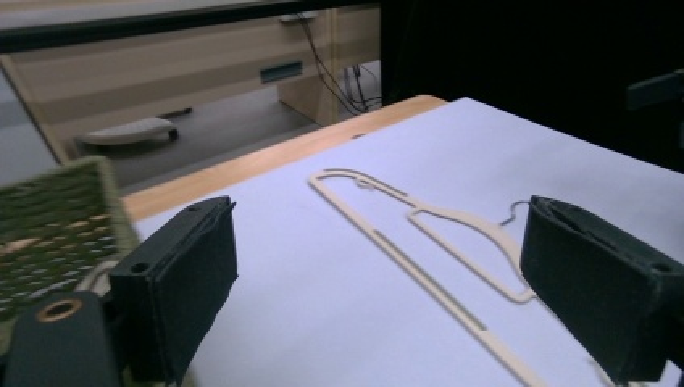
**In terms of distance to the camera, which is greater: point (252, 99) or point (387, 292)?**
point (252, 99)

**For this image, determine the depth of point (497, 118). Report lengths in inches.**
24.4 inches

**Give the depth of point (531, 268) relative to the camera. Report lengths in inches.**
3.5 inches

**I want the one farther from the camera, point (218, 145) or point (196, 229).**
point (218, 145)

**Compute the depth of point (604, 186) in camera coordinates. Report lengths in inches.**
17.9 inches

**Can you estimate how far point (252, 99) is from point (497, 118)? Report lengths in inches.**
75.2 inches

